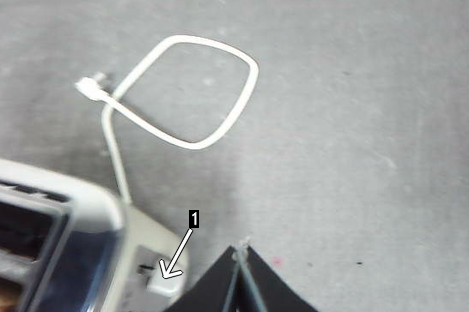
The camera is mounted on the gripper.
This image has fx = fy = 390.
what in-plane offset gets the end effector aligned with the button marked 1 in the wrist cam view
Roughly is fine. I'd say 6 centimetres to the left and 11 centimetres down.
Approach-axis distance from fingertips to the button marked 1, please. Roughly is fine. Approximately 14 centimetres.
